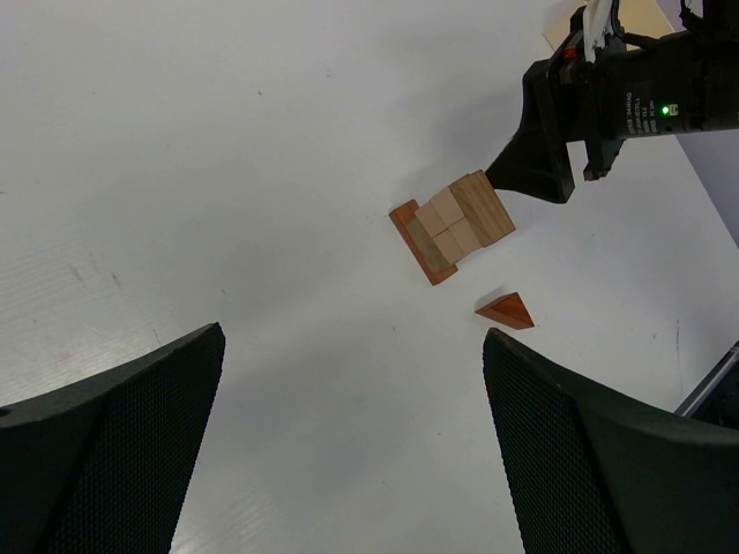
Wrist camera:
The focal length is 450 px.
Question: Does the camera see the point at x=256, y=480 from a shorter distance than the loose triangular wedge at pixel x=507, y=313? (Y/N)
Answer: Y

Question: What's the camera depth reading for the wood block tower at pixel x=453, y=225, in cm? No need to be exact. Leave out the unit.
Answer: 40

Question: Which one's nearer, the point at x=176, y=351 or the point at x=38, y=347?
Answer: point at x=176, y=351

Question: I need to know: is the point at x=90, y=233 nearer the camera than the point at x=485, y=166 is? (Y/N)
Answer: Y

Question: Which has more distance from the camera: the point at x=538, y=493 or the point at x=288, y=224?
Answer: point at x=288, y=224

